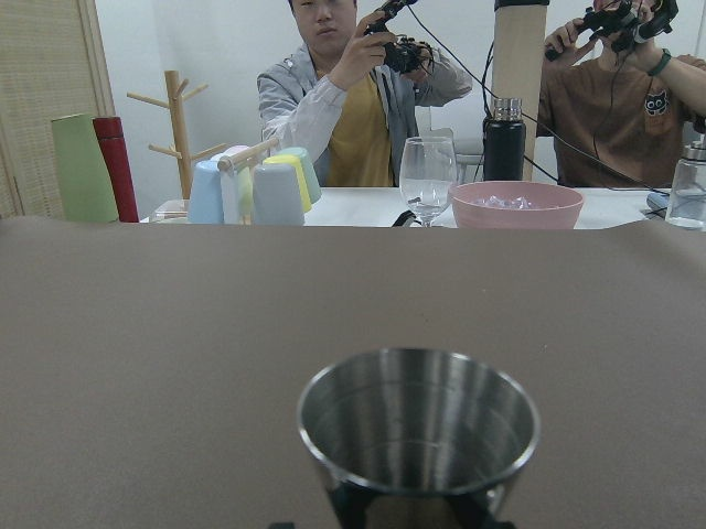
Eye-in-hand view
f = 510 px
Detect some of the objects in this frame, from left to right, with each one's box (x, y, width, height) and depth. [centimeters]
1. green vase: [52, 114, 66, 109], 70.5 cm
2. red thermos bottle: [93, 117, 46, 106], 75.9 cm
3. wooden mug tree: [127, 71, 99, 128], 98.9 cm
4. pastel plastic cup: [188, 161, 36, 63], 71.1 cm
5. pastel plastic cup: [252, 163, 52, 63], 69.3 cm
6. clear wine glass: [399, 137, 59, 90], 64.6 cm
7. pink bowl: [452, 181, 132, 48], 81.8 cm
8. black thermos bottle: [483, 98, 43, 83], 91.2 cm

